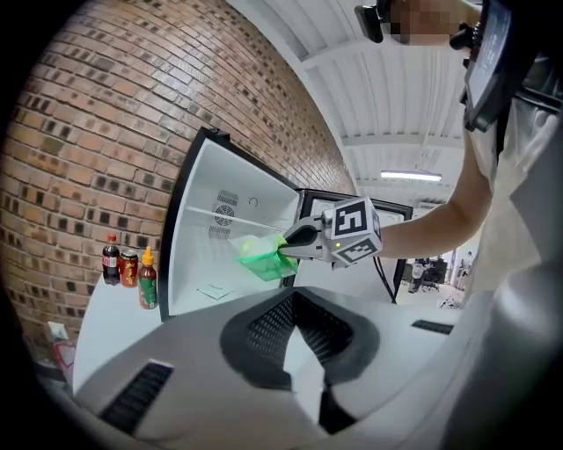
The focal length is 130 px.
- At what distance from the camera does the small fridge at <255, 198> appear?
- 61.1 centimetres
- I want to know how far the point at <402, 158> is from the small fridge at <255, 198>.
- 302.6 centimetres
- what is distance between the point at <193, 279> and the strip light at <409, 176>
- 308.8 centimetres
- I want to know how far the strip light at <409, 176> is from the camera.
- 183.5 centimetres
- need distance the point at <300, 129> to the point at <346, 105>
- 119.4 centimetres
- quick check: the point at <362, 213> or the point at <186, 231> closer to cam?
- the point at <362, 213>
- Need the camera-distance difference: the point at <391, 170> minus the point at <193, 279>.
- 161.1 centimetres
